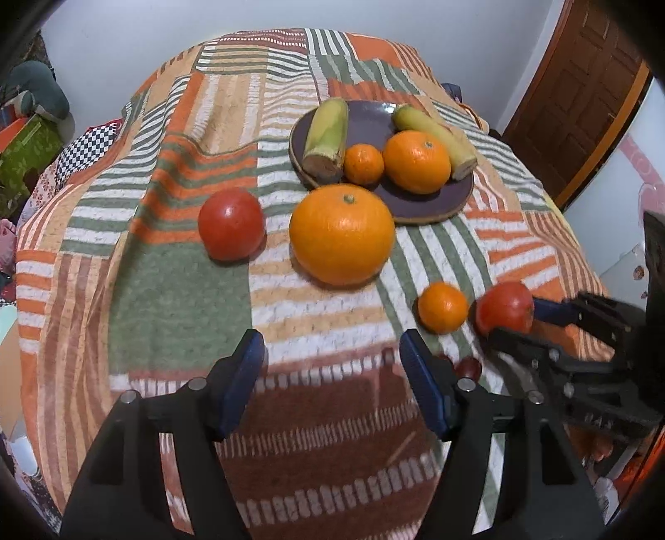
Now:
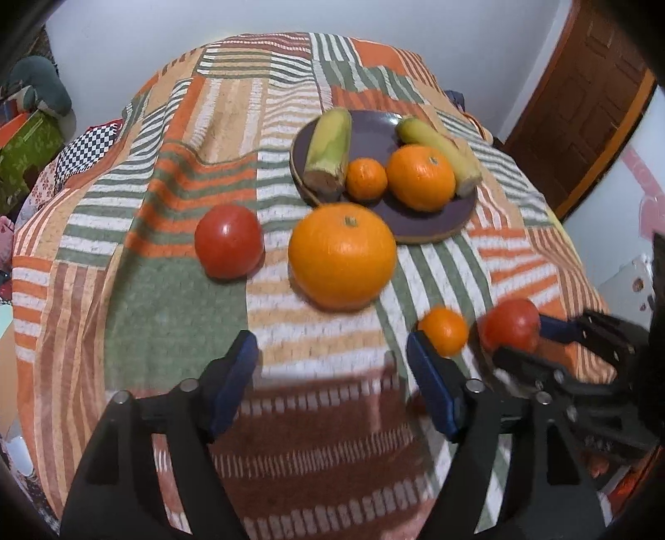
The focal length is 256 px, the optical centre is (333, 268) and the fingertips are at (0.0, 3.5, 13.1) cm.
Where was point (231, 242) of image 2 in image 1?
[233, 224]
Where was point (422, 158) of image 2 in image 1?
[417, 142]
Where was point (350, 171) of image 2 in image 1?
[348, 156]
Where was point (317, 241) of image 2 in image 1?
[317, 219]
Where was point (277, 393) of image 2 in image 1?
[280, 370]
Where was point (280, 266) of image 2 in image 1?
[281, 248]
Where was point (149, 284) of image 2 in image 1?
[153, 269]
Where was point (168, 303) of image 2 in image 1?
[172, 286]
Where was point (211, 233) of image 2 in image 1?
[214, 216]
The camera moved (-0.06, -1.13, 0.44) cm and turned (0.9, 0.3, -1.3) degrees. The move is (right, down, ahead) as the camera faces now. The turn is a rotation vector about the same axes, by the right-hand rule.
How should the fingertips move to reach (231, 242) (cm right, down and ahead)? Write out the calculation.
Match in image 1: (233, 224)
Lens distortion: too large to triangulate
Depth by eye: about 14.7 cm
Right of the camera: about -6.2 cm
Down from the camera: about -1.6 cm
Offset = (right, down, depth) - fingertips = (-6.2, -1.6, 14.7) - (0.0, 3.5, 13.1) = (-6.2, -5.1, 1.6) cm
Between the fingers? no
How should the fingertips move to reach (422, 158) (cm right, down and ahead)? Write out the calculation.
Match in image 1: (417, 142)
Lens distortion: too large to triangulate
Depth by eye: about 19.2 cm
Right of the camera: about 7.5 cm
Down from the camera: about -9.2 cm
Offset = (right, down, depth) - fingertips = (7.5, -9.2, 19.2) - (0.0, 3.5, 13.1) = (7.5, -12.7, 6.1) cm
Between the fingers? no
